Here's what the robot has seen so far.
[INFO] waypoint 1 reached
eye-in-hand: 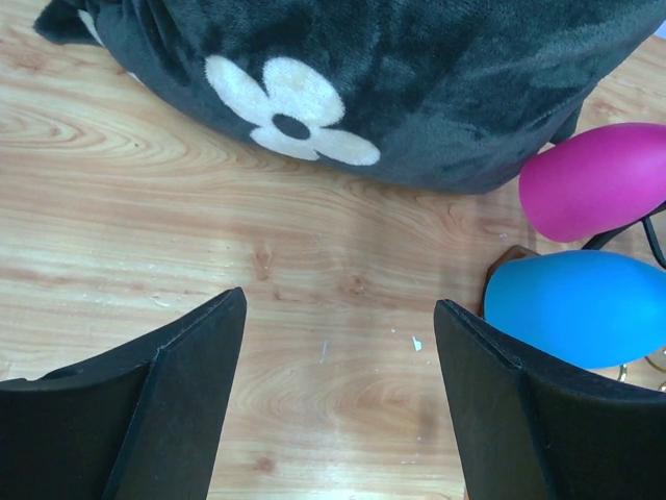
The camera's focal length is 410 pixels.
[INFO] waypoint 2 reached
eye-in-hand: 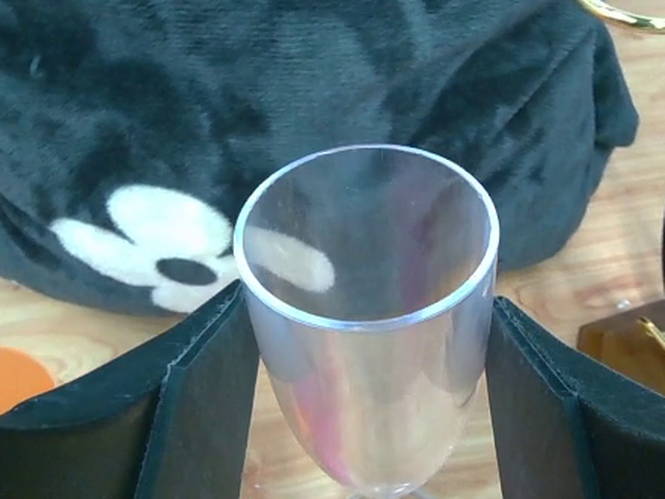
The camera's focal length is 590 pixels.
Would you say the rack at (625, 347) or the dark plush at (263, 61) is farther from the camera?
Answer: The rack
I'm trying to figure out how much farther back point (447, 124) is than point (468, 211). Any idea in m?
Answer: ~0.111 meters
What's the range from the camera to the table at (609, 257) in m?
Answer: ~0.406 meters
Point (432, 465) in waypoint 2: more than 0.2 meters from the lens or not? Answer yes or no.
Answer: No
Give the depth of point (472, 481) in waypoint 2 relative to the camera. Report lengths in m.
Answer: ~0.335 meters
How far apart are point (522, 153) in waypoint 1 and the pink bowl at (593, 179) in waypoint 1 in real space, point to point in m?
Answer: ~0.054 meters
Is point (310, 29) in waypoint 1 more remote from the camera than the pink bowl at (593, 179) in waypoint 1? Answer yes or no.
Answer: No
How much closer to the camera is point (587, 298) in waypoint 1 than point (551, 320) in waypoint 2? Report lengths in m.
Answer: 0.151 meters
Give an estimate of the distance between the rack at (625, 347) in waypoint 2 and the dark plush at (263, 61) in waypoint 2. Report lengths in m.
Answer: ~0.284 meters
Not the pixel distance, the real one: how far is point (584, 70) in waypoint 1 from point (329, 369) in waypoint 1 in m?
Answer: ~0.295 meters
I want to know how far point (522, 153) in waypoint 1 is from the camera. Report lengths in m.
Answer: ~0.315 meters
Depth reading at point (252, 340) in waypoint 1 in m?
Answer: ~0.352 meters
